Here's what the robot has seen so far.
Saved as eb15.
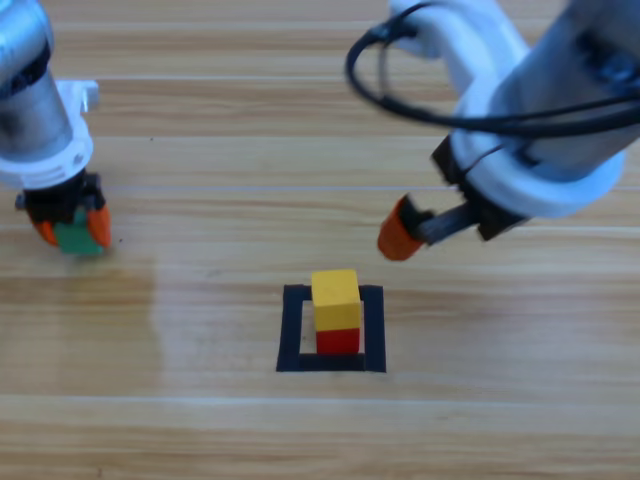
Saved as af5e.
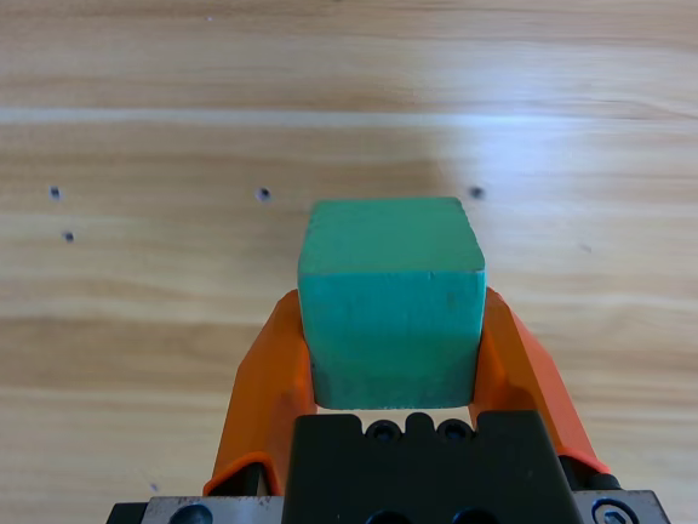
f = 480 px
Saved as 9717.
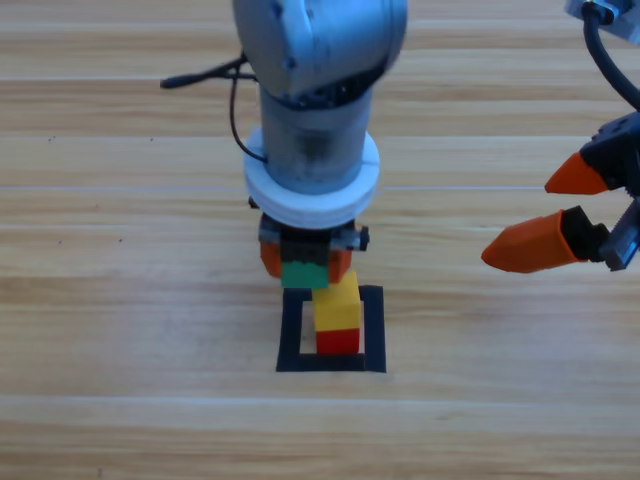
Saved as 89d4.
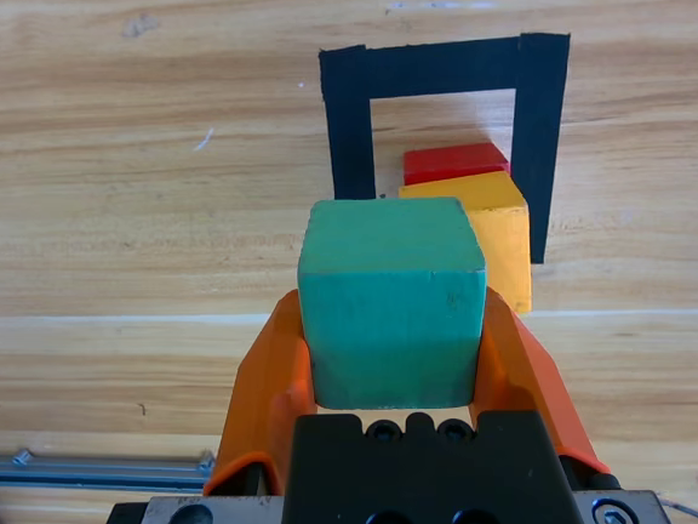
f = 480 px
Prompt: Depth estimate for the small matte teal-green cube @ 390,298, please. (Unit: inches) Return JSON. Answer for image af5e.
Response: {"answer_in": 4.1}

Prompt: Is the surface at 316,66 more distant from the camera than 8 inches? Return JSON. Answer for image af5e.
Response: {"answer": false}

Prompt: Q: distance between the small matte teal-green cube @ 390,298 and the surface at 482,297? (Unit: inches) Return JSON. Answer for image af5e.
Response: {"answer_in": 0.8}

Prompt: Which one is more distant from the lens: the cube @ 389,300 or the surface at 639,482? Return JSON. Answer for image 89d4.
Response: {"answer": "surface at 639,482"}

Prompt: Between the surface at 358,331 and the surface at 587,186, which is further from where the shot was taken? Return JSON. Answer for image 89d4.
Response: {"answer": "surface at 587,186"}

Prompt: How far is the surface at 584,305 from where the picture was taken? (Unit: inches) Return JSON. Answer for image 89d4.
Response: {"answer_in": 9.5}

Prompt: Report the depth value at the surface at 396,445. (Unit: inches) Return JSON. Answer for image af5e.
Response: {"answer_in": 2.9}

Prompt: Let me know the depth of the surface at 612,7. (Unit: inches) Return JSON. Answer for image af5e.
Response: {"answer_in": 4.9}

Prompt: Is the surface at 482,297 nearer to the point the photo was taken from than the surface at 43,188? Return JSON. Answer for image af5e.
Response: {"answer": true}

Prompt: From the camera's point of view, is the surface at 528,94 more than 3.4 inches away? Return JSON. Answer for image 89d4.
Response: {"answer": true}

